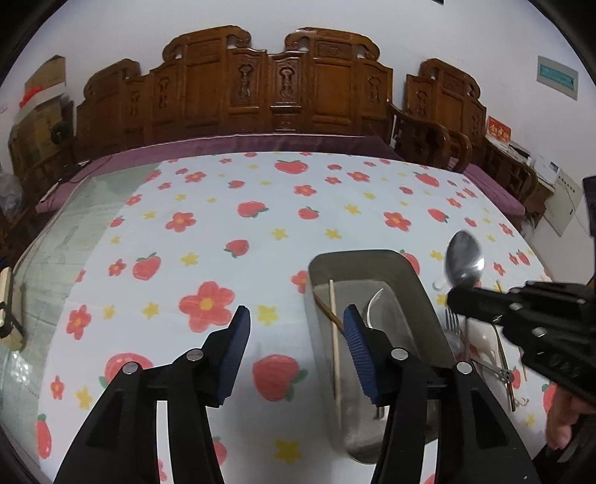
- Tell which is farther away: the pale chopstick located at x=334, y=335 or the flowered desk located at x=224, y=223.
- That would be the flowered desk.
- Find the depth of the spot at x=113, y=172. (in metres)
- Depth: 0.532 m.
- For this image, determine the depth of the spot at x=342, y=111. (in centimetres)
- That's 105.3 cm.
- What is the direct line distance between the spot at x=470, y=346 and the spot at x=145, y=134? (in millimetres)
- Close to 1614 mm.
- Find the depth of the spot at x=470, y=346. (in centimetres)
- I'd say 21.6 cm.
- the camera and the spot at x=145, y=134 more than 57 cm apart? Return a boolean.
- true
